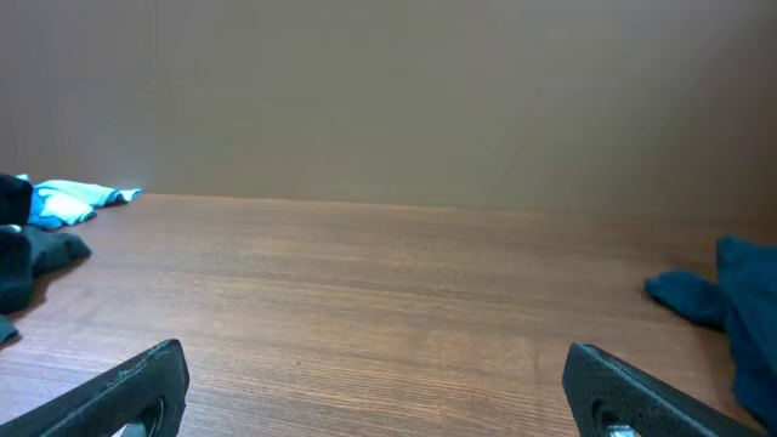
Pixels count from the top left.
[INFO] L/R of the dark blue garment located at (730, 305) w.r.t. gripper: right
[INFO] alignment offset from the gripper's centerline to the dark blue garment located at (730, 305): right: 30.6 centimetres, down: 14.4 centimetres
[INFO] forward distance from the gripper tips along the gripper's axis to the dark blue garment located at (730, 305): 21.4 centimetres
